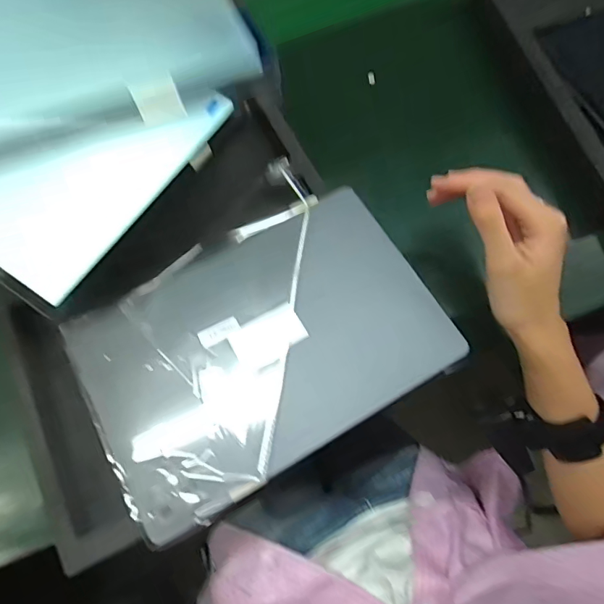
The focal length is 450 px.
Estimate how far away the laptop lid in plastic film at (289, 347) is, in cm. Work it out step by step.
Edge pixels: (99, 441), (423, 282)
True span ~ 26.5 cm
Apparent span = sqrt((423 - 99)**2 + (441 - 282)**2) = 361 px
Distance = focal length * true span / apparent span = 450 * 26.5 / 361 = 33.0 cm
